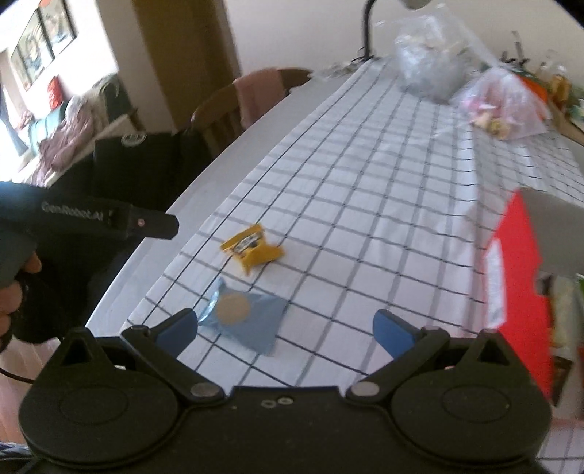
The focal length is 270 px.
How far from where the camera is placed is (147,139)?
63.9 cm

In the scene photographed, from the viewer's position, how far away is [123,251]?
57.8cm

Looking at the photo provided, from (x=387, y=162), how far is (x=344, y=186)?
0.307ft

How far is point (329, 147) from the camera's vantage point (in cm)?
44.3

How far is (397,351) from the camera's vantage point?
0.328 ft

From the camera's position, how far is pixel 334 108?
1.787ft

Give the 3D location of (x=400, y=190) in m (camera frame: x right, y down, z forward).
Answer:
(0.158, -0.080, 0.351)

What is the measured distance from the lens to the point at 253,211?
1.207ft

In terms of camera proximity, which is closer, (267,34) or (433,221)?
(433,221)

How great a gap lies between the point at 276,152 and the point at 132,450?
18.40 inches

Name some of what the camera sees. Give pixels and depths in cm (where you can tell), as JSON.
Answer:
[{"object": "round biscuit", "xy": [243, 320], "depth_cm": 25.2}, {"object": "red box", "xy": [520, 291]}, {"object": "small yellow snack packet", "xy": [252, 249], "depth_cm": 29.5}]

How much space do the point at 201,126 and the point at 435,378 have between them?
77.1 centimetres

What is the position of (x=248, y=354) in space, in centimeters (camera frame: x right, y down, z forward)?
(-3.8, 10.2, 24.5)

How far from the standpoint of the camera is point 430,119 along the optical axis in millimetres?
481

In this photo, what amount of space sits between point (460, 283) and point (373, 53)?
2.844ft

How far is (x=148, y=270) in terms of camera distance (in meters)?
0.33

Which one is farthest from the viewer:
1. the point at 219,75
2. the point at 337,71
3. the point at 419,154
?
the point at 219,75

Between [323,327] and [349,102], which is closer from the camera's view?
[323,327]
